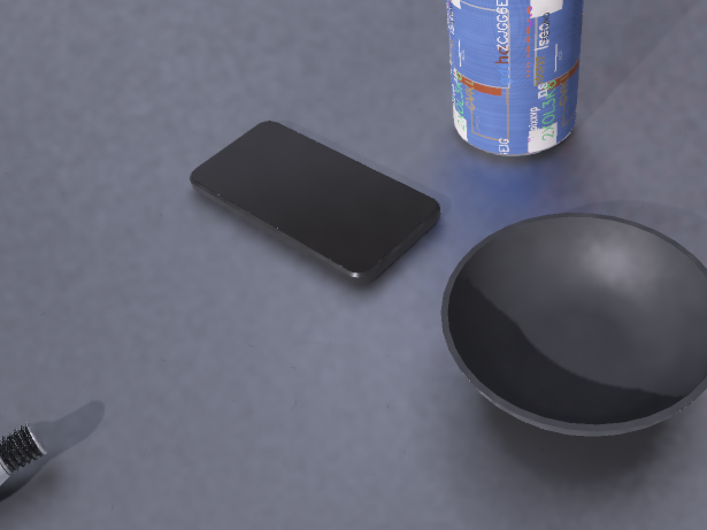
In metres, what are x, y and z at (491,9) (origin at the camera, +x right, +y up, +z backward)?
(0.070, 0.129, -0.416)

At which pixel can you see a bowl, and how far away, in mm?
(585,323), 390 mm

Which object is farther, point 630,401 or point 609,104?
point 609,104

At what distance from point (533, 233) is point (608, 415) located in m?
0.096

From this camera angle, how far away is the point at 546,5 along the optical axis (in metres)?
0.412

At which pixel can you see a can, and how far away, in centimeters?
(515, 37), 42.3 centimeters

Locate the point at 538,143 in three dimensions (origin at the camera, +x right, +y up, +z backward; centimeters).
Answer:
(10.7, 7.0, -47.4)

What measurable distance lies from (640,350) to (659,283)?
1.31 inches

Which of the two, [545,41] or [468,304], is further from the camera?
[545,41]

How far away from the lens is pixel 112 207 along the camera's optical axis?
0.503m

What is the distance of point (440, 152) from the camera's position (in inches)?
19.57

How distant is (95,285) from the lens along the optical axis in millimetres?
459

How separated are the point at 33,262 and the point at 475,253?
25.3cm

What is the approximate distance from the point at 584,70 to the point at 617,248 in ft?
0.609

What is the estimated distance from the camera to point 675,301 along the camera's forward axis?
375 millimetres

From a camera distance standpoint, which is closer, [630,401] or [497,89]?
[630,401]

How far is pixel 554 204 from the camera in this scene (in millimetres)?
453

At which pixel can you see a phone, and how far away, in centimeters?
(316,200), 47.0 centimeters

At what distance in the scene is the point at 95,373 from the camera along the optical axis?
0.417m

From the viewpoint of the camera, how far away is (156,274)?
0.458 metres
